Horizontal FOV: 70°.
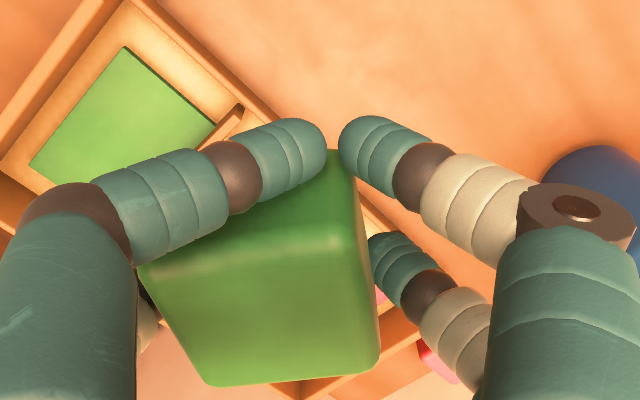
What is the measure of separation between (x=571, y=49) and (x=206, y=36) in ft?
0.712

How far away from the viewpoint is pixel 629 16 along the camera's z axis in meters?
0.264

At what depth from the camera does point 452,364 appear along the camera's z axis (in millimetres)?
105

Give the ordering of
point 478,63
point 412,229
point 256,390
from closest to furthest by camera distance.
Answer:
point 478,63 → point 412,229 → point 256,390

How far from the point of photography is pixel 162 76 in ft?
0.888

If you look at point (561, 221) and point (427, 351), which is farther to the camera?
point (427, 351)

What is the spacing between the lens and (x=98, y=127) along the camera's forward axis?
0.281 metres

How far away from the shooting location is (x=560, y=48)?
27.3 centimetres

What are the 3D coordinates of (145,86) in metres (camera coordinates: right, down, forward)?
(-0.102, -0.066, 0.268)

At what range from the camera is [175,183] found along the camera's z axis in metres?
0.083

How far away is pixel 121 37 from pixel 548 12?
0.800 ft

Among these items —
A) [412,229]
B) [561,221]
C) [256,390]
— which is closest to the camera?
[561,221]

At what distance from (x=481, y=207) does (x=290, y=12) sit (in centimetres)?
21.3

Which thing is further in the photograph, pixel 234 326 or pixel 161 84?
pixel 161 84

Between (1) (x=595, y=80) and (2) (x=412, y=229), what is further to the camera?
(2) (x=412, y=229)

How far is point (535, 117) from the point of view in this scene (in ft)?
0.973

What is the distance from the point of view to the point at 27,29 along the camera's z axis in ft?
0.863

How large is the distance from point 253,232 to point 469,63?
22.8 cm

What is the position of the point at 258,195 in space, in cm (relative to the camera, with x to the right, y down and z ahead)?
(-1.3, -0.1, 9.6)

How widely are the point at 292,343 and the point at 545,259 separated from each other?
64 mm

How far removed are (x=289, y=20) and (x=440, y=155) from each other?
0.647ft

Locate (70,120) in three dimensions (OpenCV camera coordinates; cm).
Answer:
(-15.2, -4.8, 27.8)

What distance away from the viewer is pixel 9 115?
0.243 m
